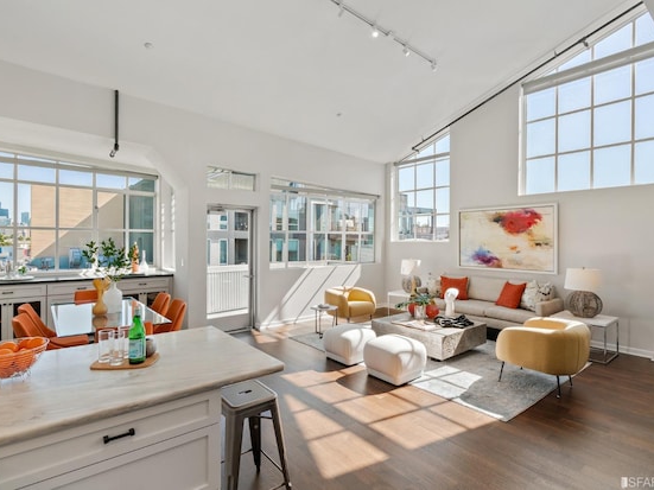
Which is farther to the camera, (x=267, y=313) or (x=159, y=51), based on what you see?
(x=267, y=313)

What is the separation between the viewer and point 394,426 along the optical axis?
2.94 metres

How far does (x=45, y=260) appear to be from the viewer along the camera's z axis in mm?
5160

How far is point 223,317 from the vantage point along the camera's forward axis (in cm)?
567

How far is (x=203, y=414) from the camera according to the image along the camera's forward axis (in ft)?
5.12

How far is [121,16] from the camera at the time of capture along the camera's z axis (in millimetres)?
3267

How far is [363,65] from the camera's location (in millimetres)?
4772

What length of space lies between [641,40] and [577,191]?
2.03m

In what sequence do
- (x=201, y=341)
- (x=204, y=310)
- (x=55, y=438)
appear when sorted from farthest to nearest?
(x=204, y=310) → (x=201, y=341) → (x=55, y=438)

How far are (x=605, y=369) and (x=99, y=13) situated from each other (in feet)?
21.3

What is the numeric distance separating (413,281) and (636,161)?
3.58 m

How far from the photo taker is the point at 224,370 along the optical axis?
164 centimetres

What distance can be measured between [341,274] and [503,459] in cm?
486

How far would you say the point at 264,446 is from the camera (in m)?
2.61

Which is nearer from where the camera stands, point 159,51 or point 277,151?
point 159,51

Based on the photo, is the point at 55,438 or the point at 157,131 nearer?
the point at 55,438

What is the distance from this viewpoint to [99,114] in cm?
423

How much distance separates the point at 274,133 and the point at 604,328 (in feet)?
18.0

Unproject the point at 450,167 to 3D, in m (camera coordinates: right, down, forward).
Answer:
(2.30, -1.45, 6.96)

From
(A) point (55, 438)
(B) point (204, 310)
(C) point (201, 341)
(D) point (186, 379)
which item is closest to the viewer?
(A) point (55, 438)

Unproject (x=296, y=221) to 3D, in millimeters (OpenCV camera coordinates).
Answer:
(-579, -434, 6615)

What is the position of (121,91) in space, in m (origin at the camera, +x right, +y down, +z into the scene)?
(-2.57, -1.91, 4.39)

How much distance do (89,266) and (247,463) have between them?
4.61 m
